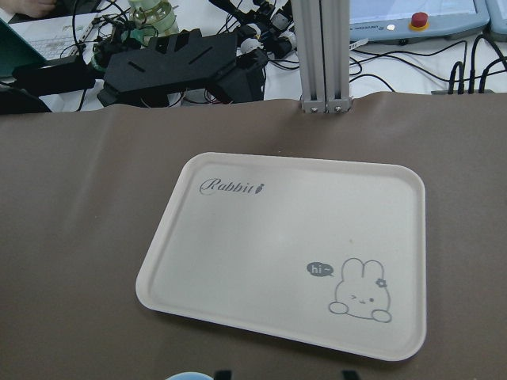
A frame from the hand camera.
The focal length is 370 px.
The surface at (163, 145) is 0.0 cm above the table.
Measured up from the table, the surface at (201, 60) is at 1.8 cm.
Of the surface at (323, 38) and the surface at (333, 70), the surface at (323, 38) is higher.
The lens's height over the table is 38.7 cm.
